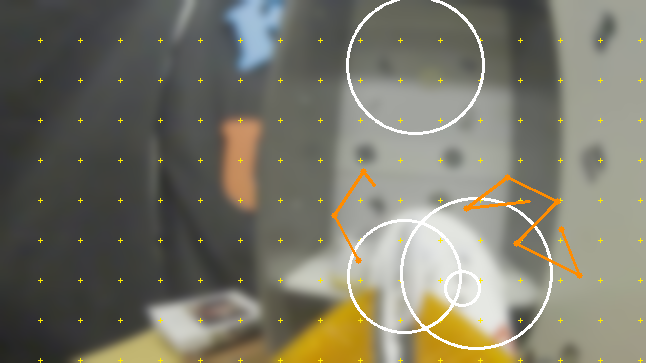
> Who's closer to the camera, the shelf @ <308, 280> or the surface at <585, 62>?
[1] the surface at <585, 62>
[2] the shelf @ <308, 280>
1
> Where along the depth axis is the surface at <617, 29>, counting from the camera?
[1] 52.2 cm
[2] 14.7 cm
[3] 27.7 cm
2
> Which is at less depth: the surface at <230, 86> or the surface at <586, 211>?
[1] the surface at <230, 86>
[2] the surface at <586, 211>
2
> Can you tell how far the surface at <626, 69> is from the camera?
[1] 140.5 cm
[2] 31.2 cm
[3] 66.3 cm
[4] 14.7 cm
4
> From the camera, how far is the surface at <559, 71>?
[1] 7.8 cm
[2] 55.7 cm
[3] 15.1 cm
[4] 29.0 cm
4
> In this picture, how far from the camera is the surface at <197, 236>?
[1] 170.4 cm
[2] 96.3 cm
2
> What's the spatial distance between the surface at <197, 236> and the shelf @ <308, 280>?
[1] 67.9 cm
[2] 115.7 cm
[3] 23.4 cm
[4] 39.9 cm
1
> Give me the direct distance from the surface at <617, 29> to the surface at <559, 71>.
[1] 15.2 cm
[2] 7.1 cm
1
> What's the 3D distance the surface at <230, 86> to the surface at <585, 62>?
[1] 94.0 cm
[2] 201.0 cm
1
